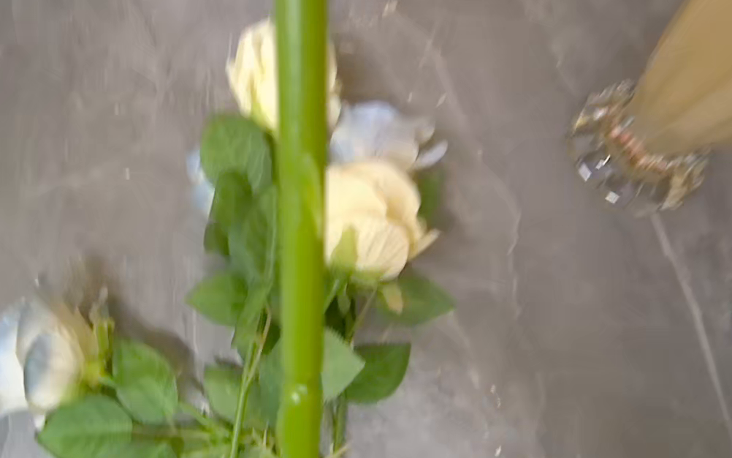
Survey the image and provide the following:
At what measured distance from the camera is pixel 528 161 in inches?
14.90

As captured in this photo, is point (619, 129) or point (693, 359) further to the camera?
point (619, 129)

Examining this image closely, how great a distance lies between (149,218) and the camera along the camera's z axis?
0.33 metres

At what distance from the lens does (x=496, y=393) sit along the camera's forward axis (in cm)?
31.9

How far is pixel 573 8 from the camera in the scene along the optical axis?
0.43 meters

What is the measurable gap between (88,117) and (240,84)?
0.464 ft

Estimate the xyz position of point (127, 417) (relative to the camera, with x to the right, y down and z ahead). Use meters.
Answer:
(-0.139, 0.103, 0.260)

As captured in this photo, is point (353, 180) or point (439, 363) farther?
point (439, 363)

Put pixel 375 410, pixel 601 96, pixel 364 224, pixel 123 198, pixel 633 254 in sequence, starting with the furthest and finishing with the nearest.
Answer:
pixel 601 96
pixel 633 254
pixel 123 198
pixel 375 410
pixel 364 224

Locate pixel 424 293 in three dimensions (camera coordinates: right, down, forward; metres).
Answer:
(0.036, 0.041, 0.334)

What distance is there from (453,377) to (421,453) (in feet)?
0.16

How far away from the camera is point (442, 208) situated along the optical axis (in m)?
0.36

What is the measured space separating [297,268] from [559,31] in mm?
420

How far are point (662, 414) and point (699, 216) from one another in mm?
130

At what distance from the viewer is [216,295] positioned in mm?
281

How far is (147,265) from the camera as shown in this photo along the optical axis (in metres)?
0.32

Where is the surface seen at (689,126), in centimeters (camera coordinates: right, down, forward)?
(17.4, -4.9, 31.4)

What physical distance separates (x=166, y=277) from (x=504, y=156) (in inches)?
9.78

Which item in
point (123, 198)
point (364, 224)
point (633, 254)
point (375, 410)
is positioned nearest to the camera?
point (364, 224)

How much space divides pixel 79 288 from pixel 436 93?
0.29 m

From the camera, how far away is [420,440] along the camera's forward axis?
0.30 m

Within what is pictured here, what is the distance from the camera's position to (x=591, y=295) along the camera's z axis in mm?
350
